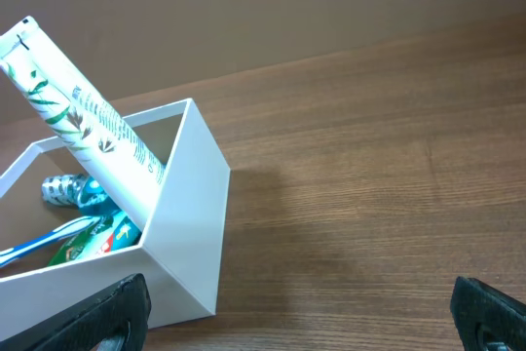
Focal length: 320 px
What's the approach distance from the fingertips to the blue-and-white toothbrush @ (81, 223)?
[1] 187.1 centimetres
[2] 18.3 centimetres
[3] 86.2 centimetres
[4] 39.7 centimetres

2

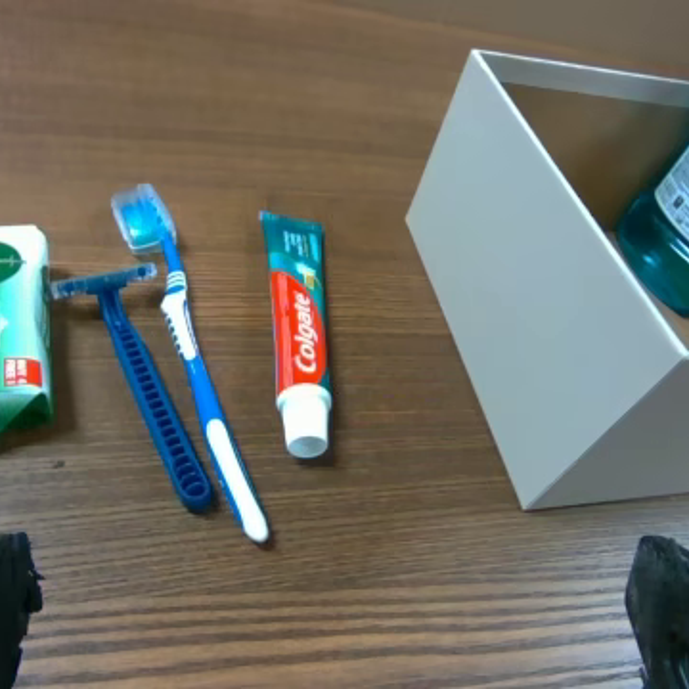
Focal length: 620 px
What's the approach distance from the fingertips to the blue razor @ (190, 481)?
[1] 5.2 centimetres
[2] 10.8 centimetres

2

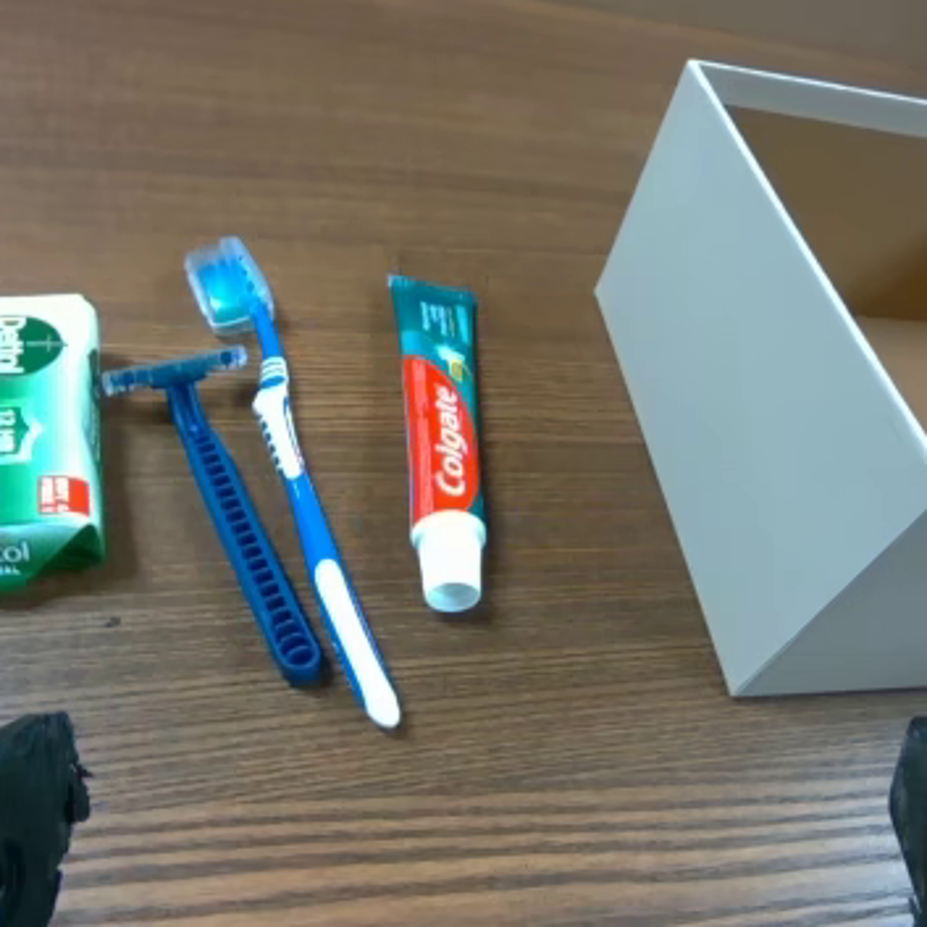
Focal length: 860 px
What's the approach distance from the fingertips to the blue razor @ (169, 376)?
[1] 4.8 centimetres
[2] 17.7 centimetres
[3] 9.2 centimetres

2

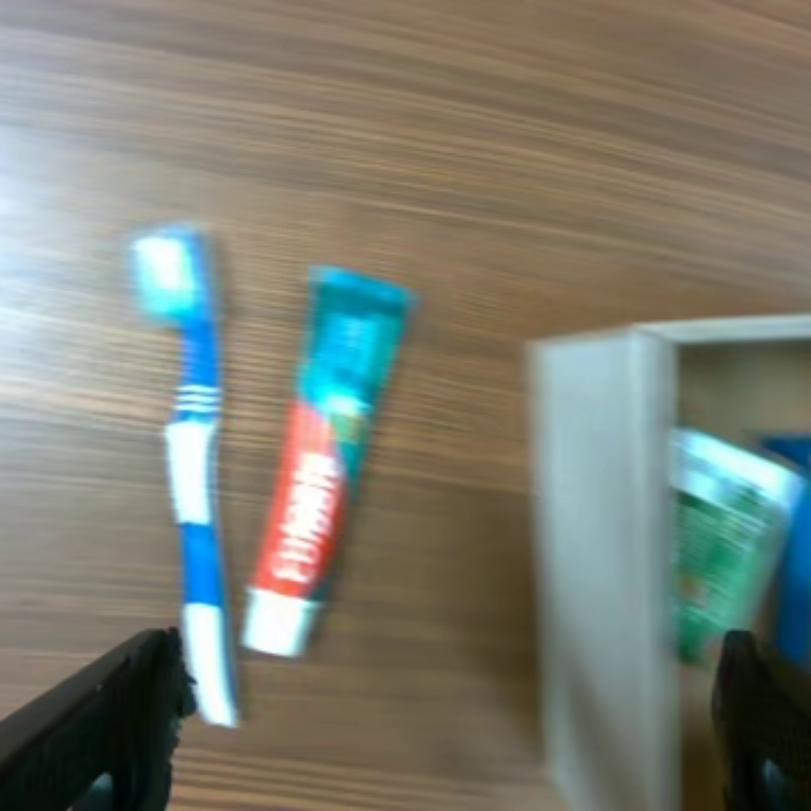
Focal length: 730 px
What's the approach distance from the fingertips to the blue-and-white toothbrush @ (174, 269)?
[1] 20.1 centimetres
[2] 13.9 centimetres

1

